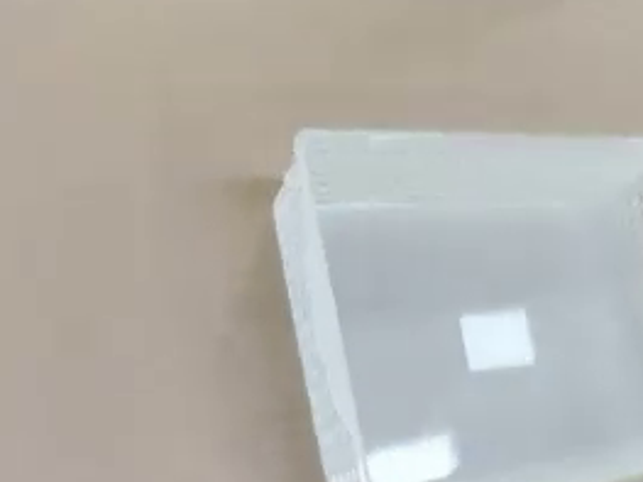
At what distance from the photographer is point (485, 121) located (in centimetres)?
59.9

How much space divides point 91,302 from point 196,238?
0.070 m

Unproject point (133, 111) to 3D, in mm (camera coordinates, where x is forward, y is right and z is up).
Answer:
(510, -111, 77)

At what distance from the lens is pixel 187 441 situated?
0.455 metres

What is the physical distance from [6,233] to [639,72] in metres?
0.491

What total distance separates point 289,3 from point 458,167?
16.1 cm

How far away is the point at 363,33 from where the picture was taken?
58.7cm

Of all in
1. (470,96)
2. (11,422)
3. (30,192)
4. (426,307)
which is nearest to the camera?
(11,422)

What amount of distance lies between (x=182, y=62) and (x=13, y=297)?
0.572ft

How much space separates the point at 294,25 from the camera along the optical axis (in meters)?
0.570

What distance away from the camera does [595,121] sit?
0.639 metres

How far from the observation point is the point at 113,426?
44.6 centimetres

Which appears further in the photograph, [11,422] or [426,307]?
[426,307]

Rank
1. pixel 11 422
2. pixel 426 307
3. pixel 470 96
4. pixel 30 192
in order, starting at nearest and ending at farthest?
pixel 11 422, pixel 30 192, pixel 426 307, pixel 470 96

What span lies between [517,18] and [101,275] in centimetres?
36.6

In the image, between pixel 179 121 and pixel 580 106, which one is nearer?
pixel 179 121

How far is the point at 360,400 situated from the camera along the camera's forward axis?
1.626 ft

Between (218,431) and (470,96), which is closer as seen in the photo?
(218,431)

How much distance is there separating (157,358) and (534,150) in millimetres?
251

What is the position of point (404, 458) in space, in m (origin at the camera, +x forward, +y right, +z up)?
(0.492, 0.046, -0.123)

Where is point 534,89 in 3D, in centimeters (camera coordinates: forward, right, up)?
(62.5, 15.0, 11.2)

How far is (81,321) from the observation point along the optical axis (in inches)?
18.09

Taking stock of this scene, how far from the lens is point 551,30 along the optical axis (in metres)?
0.654
